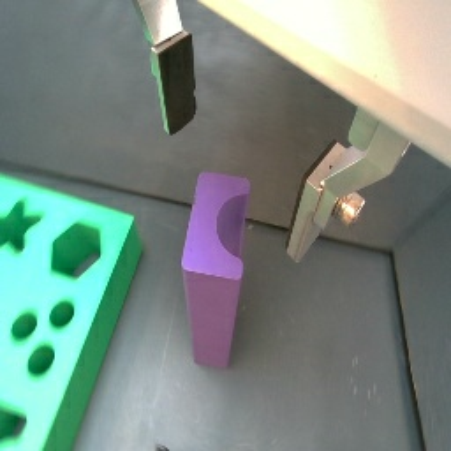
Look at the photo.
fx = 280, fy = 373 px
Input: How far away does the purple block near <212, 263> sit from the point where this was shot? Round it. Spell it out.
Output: Six inches.
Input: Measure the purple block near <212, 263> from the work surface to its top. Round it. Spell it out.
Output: Six inches.
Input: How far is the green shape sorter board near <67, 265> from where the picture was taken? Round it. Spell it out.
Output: Twelve inches.
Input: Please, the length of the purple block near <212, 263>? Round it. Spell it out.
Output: Six inches.
